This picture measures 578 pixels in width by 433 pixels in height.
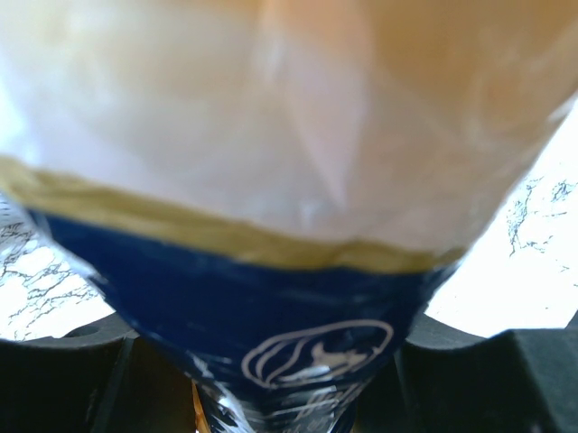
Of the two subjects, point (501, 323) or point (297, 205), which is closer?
point (297, 205)

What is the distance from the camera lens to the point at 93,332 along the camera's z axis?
0.231ft

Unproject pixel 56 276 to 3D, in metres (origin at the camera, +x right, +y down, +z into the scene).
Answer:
(-0.206, 0.049, 0.307)

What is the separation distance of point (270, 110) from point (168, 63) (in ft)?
0.043

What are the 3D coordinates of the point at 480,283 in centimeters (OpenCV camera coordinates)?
(15.7, 5.2, 29.2)

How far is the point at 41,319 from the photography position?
0.293 metres

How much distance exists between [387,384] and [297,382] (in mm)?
19

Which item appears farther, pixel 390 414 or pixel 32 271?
pixel 32 271

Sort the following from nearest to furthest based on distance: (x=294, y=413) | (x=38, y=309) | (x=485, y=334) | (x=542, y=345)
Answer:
1. (x=542, y=345)
2. (x=294, y=413)
3. (x=485, y=334)
4. (x=38, y=309)

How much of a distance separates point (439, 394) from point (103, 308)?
0.308 metres

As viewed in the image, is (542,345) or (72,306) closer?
(542,345)

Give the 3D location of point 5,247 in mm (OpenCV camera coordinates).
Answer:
(-262, 25, 320)

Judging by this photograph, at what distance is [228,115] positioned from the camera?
1.69 inches

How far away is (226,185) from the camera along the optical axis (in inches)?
1.75

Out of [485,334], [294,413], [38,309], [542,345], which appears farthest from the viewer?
[38,309]

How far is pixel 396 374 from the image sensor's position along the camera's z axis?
0.206 ft

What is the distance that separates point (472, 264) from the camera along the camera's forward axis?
298 millimetres

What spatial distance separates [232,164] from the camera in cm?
4.4

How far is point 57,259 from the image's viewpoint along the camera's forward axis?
12.35 inches

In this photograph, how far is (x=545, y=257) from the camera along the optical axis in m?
0.299

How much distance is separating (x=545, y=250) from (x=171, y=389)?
1.089 feet
